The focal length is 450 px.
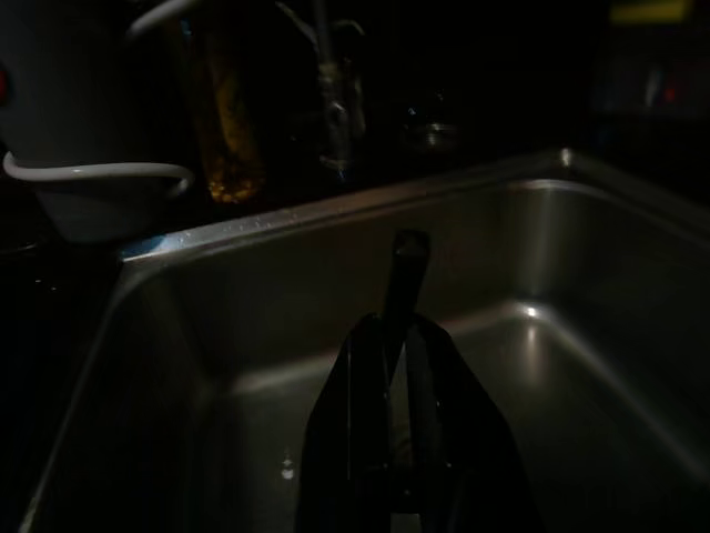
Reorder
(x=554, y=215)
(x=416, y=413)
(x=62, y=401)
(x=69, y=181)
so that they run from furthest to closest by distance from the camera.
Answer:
(x=554, y=215)
(x=69, y=181)
(x=62, y=401)
(x=416, y=413)

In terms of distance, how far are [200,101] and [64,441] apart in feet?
1.007

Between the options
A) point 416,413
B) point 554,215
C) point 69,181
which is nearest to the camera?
point 416,413

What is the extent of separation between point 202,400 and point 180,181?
0.241m

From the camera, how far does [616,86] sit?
0.557 m

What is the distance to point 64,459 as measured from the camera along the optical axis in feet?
0.886

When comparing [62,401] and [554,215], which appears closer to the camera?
[62,401]

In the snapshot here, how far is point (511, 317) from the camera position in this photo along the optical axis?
562 millimetres

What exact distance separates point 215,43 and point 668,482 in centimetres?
56.9

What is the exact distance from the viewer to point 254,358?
0.523m

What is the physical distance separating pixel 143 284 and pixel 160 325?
0.142 ft

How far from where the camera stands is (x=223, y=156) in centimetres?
46.1

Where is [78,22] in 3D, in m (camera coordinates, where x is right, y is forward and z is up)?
(-0.224, 0.365, 0.189)

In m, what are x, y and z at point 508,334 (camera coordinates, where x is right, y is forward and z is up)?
(0.193, 0.553, -0.099)

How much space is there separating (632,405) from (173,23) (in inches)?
22.22

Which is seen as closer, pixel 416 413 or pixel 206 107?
pixel 416 413

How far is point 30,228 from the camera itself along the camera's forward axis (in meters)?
0.486

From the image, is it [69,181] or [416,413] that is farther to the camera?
[69,181]

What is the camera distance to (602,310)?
18.96 inches

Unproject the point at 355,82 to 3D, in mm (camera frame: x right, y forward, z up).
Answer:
(2, 457, 176)

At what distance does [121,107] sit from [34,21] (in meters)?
0.083

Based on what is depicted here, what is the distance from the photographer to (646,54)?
0.525 meters

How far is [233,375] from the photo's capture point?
0.519 m
